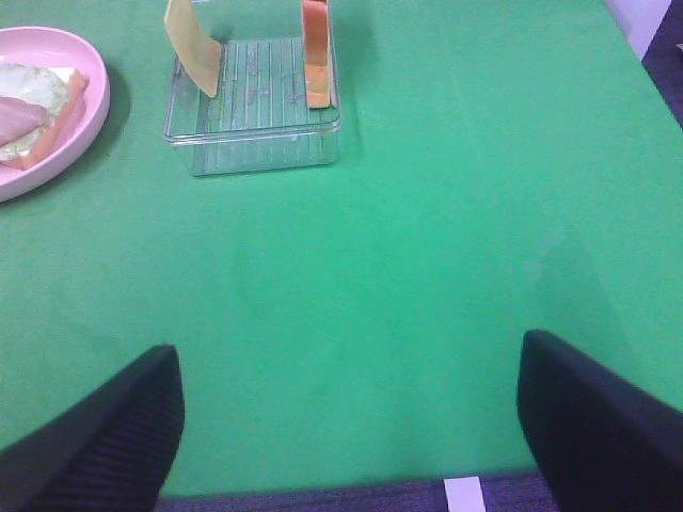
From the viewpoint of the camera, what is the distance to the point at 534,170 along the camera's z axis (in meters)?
0.423

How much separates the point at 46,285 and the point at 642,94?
502 mm

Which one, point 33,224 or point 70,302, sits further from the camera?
point 33,224

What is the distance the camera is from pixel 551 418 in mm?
106

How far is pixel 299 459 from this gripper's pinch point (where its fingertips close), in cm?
21.7

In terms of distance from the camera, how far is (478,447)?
1.020 feet

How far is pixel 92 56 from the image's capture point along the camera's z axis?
484 millimetres

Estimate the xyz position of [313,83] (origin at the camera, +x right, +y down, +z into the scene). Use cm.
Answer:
(-2.4, -12.8, 44.9)

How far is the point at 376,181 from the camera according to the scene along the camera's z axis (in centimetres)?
42.5

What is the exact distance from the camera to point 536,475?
30.1 cm

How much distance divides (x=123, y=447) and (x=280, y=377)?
0.841 feet

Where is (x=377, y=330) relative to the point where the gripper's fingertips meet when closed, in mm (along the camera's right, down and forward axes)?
(23, 31, 234)

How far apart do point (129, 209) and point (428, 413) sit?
27.2 centimetres

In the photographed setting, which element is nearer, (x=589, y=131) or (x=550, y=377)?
(x=550, y=377)

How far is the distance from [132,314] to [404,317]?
18.7 cm

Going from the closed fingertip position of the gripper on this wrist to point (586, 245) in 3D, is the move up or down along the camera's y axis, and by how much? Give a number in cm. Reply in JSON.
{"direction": "up", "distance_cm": 2.5}

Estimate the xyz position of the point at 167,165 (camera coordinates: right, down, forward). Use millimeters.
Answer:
(-145, -59, 445)

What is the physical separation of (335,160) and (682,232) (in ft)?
0.844

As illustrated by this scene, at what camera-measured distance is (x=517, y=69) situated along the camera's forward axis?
0.490m

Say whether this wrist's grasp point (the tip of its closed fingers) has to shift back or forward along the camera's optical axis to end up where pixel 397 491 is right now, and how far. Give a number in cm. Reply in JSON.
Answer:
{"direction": "forward", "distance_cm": 18.1}

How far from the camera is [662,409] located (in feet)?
0.279

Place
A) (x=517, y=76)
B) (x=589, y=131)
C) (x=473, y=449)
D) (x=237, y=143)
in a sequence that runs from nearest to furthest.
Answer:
(x=473, y=449)
(x=237, y=143)
(x=589, y=131)
(x=517, y=76)

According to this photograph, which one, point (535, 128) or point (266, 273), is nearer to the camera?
point (266, 273)

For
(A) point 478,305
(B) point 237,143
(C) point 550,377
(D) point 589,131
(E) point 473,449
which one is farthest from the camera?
(D) point 589,131

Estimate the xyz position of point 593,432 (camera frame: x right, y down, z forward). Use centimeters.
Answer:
(4.3, 3.3, 9.1)

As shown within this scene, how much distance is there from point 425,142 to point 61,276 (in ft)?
0.979

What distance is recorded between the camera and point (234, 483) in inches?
12.09
